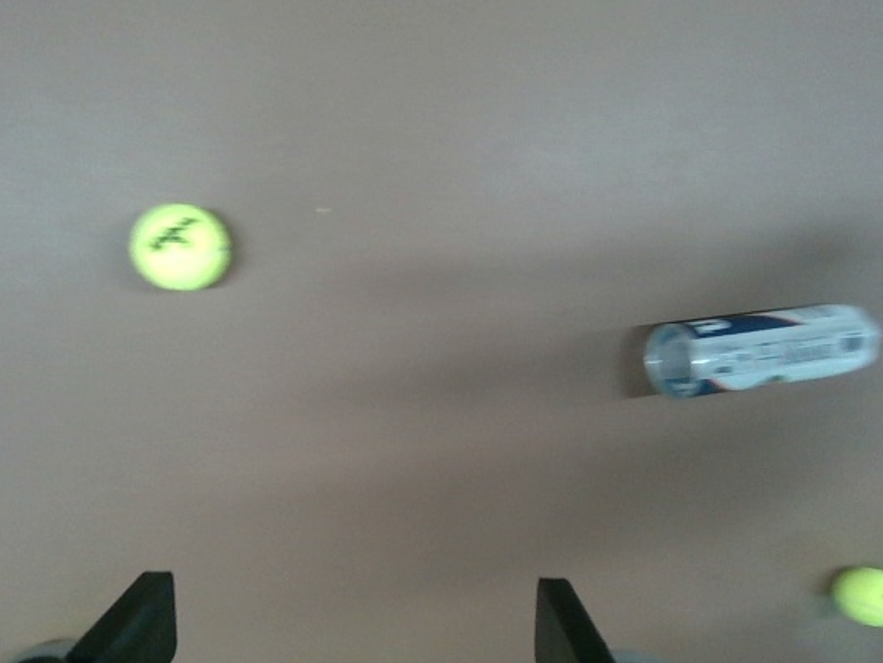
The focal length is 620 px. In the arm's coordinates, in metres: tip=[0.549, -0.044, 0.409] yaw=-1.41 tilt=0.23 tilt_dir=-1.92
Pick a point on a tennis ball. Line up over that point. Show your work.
Tennis ball: pixel (179, 245)
Where the gripper would land: (290, 359)
Offset right in the picture ≈ -0.080 m
Offset up in the picture ≈ 0.104 m
Picture right, in the arm's axes = (cos(yaw), sin(yaw)) = (cos(-1.41), sin(-1.41)) = (0.160, -0.987)
Picture up, in the arm's axes = (-sin(yaw), cos(yaw)) = (0.987, 0.160)
Move = offset right * picture right + offset up * picture up = -0.080 * (0.160, -0.987) + 0.104 * (0.987, 0.160) = (0.090, 0.096) m
New position = tip + move = (0.549, -0.044) + (0.090, 0.096) = (0.639, 0.052) m
Distance to move = sqrt(0.090^2 + 0.096^2) = 0.132 m
Lined up already (within 0.02 m)? 0.132 >= 0.02, so no
